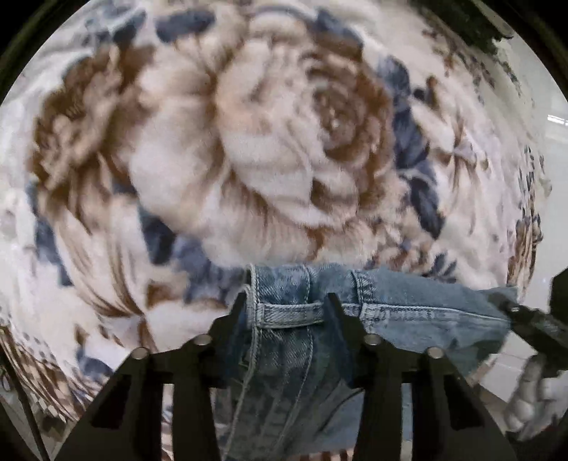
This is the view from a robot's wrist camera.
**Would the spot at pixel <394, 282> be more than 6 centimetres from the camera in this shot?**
yes

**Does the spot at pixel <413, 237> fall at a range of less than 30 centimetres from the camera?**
yes

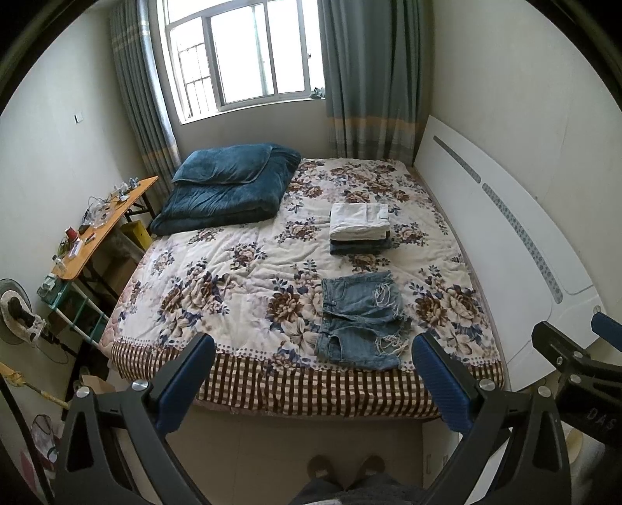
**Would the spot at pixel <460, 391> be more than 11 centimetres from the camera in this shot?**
no

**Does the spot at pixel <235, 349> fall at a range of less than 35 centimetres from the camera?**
no

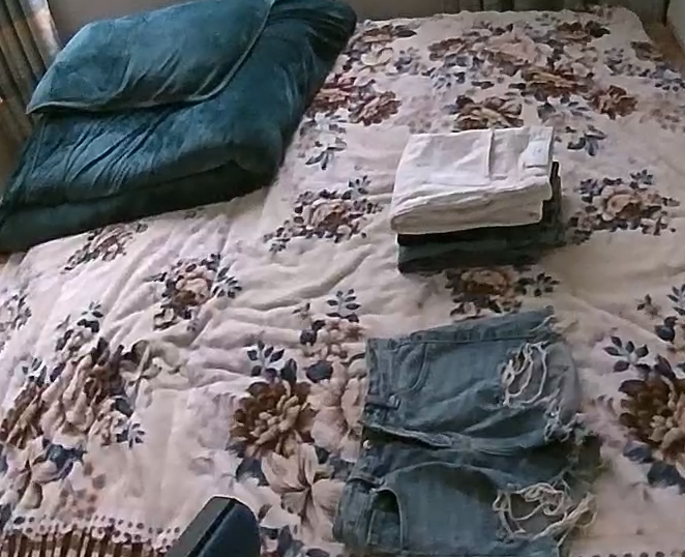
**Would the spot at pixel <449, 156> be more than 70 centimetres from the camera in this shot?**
yes

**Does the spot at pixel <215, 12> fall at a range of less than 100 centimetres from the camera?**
no

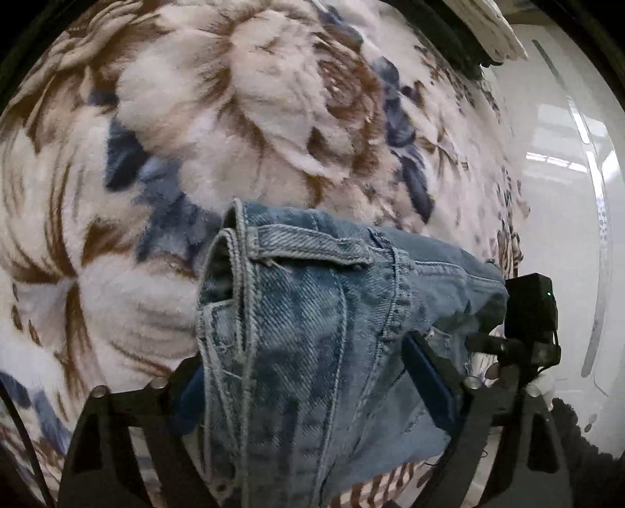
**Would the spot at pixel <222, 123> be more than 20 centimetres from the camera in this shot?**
no

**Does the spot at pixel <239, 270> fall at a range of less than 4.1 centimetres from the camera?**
no

